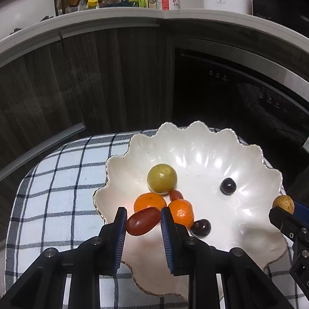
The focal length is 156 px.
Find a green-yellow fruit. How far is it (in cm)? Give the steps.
Location: (161, 182)
Endpoints: (147, 179), (177, 179)
Apparent span = 177 - 147 = 30 px
Actual span ≈ 4.6 cm
Depth = focal length * actual span / apparent span = 156 * 4.6 / 30 = 23.9 cm
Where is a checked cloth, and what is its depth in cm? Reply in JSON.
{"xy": [57, 192], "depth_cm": 26.6}
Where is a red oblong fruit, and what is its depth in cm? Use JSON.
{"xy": [143, 221], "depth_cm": 11.1}
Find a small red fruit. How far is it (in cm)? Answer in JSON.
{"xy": [176, 195], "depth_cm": 23.1}
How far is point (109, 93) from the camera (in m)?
0.495
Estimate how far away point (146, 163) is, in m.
0.265
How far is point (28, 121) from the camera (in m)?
0.372
